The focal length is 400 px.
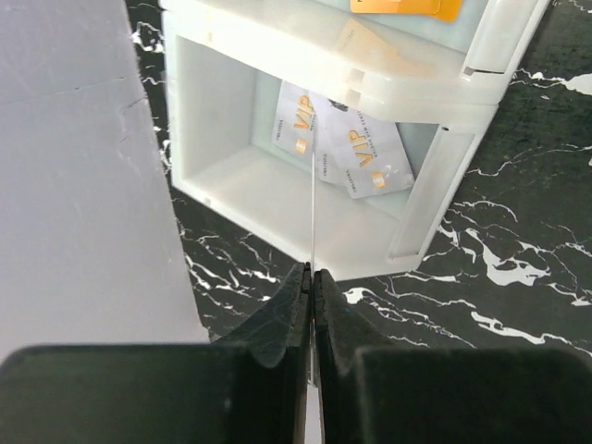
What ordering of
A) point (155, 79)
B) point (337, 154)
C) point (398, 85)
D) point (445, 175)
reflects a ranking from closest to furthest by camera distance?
point (398, 85) → point (445, 175) → point (337, 154) → point (155, 79)

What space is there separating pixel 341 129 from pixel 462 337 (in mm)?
192

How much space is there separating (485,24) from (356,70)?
58 millimetres

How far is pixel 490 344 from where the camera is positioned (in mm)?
302

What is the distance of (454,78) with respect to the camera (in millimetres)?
179

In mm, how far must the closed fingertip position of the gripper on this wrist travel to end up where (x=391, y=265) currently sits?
121

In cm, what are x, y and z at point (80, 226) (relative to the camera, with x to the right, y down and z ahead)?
(-19.7, 0.4, 37.6)

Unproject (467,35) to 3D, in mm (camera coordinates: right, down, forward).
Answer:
(92, -100, 208)

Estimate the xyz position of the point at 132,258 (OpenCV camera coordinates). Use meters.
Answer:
(-0.174, 0.039, 0.436)

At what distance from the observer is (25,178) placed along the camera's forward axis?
1.067ft

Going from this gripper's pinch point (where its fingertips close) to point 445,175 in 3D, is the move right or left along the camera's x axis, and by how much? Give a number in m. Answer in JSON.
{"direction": "right", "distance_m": 0.077}

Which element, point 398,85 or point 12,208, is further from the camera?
point 12,208

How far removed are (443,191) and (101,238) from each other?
0.325m

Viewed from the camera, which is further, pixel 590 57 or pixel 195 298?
pixel 195 298

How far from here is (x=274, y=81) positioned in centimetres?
29.4

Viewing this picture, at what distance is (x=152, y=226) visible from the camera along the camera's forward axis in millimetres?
447

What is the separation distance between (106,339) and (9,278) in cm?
13.2

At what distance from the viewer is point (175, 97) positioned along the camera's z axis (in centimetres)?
25.0

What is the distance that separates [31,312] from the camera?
0.359 meters

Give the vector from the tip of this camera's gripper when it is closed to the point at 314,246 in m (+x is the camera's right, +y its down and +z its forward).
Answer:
(0.006, -0.003, 0.108)

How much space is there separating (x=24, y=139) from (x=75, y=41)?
88 mm

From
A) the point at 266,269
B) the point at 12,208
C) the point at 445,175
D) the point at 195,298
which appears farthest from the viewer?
the point at 195,298

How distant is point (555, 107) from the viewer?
0.204 metres

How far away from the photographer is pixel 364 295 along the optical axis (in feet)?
1.164

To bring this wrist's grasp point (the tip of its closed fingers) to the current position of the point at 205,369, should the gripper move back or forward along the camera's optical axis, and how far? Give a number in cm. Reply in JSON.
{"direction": "back", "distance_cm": 11.6}

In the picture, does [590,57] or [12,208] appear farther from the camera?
[12,208]

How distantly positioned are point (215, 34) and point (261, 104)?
0.323 ft
